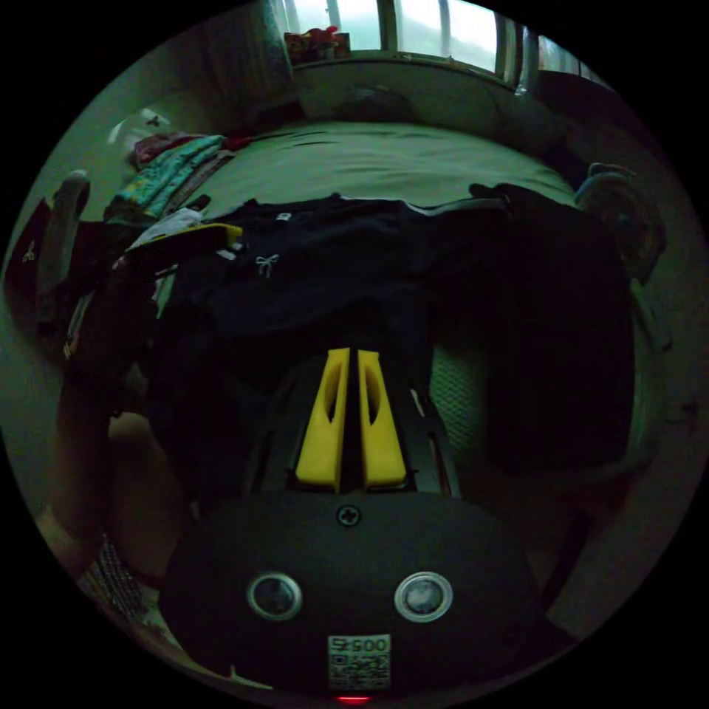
nearer of the spot at pixel x=235, y=375 and the spot at pixel x=495, y=490 = spot at pixel x=495, y=490
the spot at pixel x=495, y=490 to the spot at pixel x=184, y=266 dist (mm) = 641
camera-nearest of the spot at pixel x=413, y=357 and the spot at pixel x=350, y=227 = spot at pixel x=413, y=357
depth to the spot at pixel x=184, y=266 (mm) = 313
measured depth of the spot at pixel x=218, y=261 (mm) = 307
the spot at pixel x=351, y=235 z-depth (mm) = 291
Euclidean distance the spot at pixel x=218, y=261 to the spot at pixel x=235, y=375 (mm) = 233
